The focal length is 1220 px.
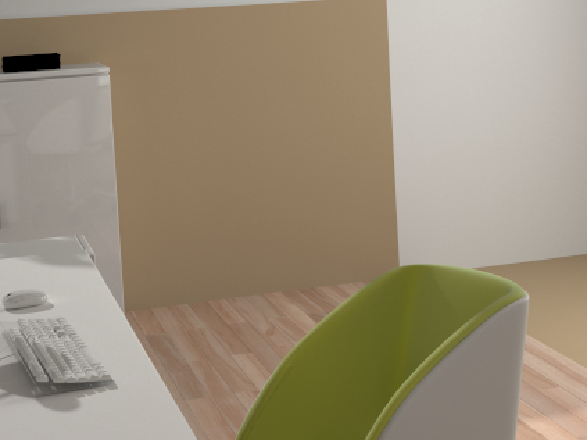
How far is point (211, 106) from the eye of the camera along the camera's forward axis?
5379 mm

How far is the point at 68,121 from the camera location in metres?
4.84

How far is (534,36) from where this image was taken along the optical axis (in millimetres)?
5760

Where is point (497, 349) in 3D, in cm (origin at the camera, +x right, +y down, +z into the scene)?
(37, 23, 228)

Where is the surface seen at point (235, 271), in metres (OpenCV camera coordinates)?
(-0.26, 0.22, 5.54)

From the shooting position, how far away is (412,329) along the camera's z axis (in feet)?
8.43

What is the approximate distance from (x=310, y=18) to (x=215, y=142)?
70 cm

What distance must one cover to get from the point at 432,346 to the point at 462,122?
3.33 meters

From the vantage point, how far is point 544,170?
5893 mm

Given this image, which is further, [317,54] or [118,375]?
[317,54]

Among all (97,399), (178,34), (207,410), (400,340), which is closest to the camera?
(97,399)

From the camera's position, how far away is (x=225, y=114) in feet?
17.7

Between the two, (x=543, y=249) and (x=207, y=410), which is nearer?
(x=207, y=410)

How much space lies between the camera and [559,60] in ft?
19.1

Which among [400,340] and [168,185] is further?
[168,185]

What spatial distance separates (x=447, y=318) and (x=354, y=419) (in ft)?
0.91

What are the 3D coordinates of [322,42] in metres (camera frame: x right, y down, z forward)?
(0.13, -0.80, 5.47)

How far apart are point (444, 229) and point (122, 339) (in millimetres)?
3410

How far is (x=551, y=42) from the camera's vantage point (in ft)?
19.0

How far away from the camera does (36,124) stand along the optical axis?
4.81 m

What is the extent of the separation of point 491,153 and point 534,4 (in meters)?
0.74

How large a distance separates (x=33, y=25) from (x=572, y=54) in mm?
2548

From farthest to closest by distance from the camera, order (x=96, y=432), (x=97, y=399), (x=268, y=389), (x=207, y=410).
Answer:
(x=207, y=410) → (x=268, y=389) → (x=97, y=399) → (x=96, y=432)
